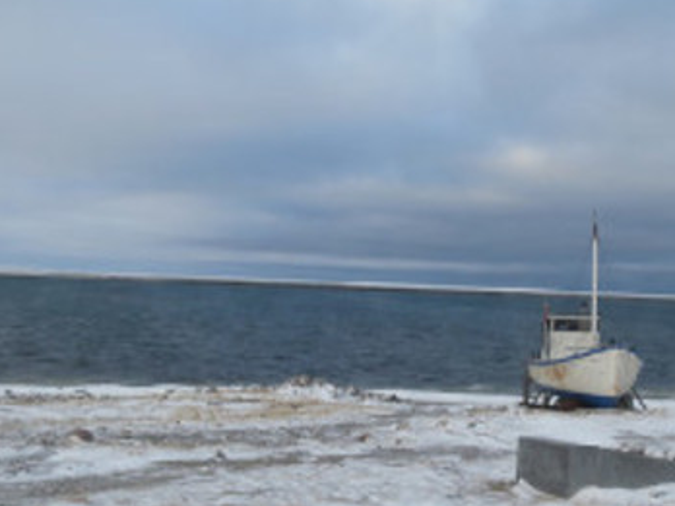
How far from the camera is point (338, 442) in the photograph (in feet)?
51.3

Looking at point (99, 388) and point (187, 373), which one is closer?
point (99, 388)

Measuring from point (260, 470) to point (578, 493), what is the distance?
17.4ft

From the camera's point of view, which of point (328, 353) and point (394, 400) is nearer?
point (394, 400)

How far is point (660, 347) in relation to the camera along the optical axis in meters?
73.2

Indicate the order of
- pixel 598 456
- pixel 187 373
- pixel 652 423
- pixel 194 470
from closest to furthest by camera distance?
1. pixel 598 456
2. pixel 194 470
3. pixel 652 423
4. pixel 187 373

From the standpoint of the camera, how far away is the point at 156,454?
13697mm

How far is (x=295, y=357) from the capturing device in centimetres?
5607

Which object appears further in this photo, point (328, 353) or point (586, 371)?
point (328, 353)

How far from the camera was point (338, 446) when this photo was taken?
49.2ft

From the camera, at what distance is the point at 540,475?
9868 mm

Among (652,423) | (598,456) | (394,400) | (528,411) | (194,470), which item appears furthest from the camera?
(394,400)

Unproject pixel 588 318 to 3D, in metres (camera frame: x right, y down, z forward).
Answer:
(10.27, 2.71, 28.86)

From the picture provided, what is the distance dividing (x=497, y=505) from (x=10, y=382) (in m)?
32.3

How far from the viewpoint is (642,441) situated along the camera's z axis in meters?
16.0

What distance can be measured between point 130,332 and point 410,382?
127ft

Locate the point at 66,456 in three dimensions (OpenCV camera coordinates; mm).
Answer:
(-4613, 3541, 13356)

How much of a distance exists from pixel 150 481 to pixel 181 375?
3296 cm

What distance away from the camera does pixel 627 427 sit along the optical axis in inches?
734

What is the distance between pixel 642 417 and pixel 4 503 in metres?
17.6

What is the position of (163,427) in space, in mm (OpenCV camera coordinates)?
(-4073, 4185, 18116)

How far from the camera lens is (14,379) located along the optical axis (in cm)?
3851

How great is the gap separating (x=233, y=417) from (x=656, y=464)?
12.9 meters
